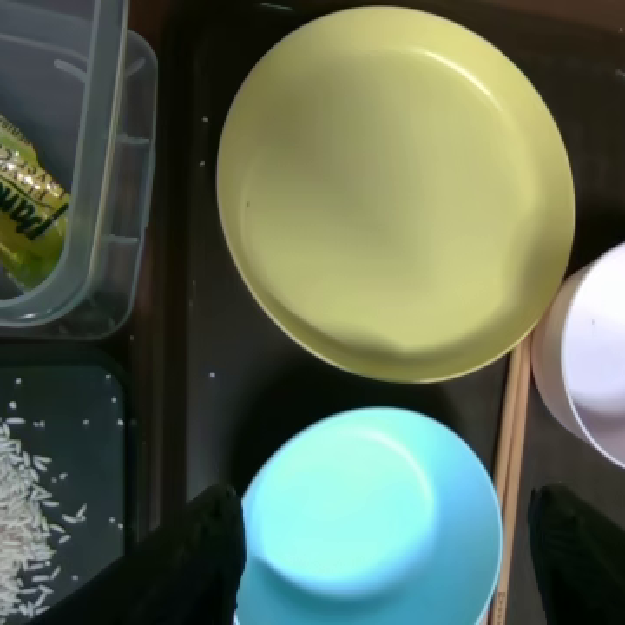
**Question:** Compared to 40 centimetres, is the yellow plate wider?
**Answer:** no

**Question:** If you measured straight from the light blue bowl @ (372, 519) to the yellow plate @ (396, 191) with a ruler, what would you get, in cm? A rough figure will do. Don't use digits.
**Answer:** seventeen centimetres

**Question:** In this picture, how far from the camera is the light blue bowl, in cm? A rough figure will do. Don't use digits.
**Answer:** twenty-eight centimetres

